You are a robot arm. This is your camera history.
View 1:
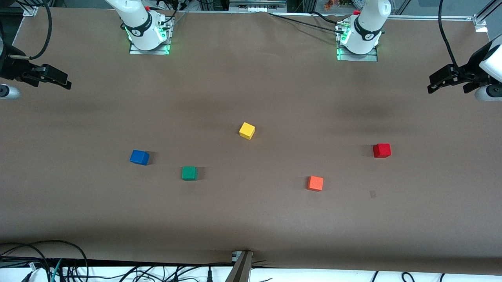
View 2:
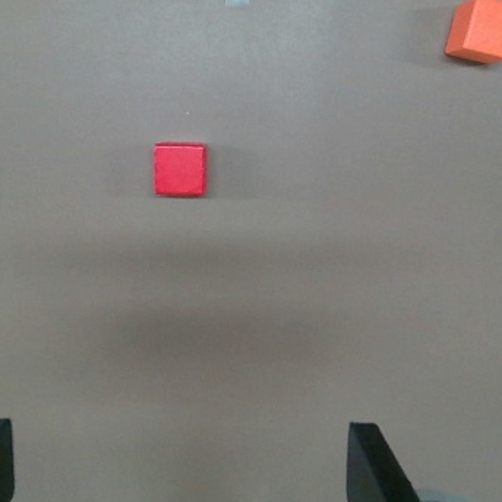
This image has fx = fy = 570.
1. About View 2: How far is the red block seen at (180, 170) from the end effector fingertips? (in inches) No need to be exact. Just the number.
16
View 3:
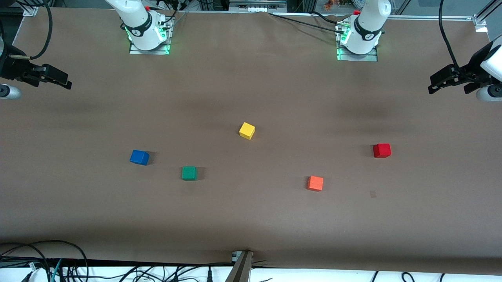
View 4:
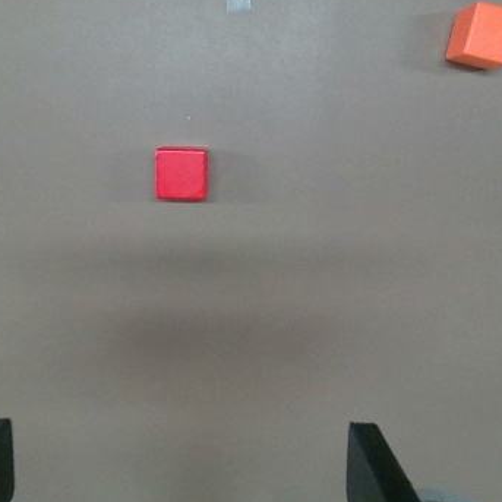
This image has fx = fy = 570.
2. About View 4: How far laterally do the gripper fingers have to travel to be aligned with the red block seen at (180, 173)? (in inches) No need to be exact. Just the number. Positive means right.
-1
